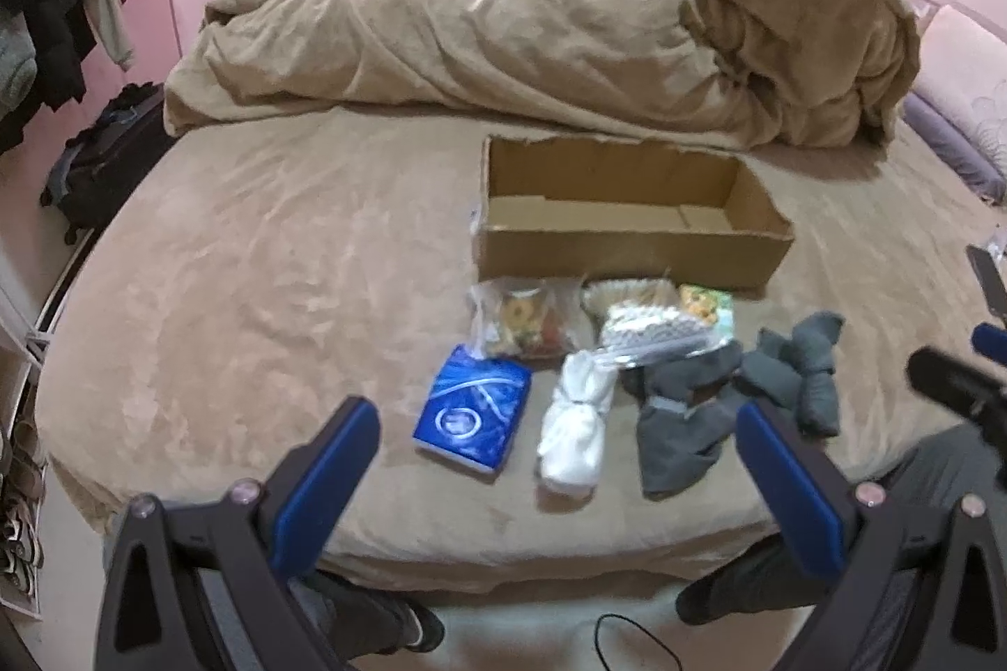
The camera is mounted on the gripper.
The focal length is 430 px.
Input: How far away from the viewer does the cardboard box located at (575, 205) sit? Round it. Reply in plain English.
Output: It's about 41 centimetres away.
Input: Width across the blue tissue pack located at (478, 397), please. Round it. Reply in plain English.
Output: I'd say 6 centimetres.
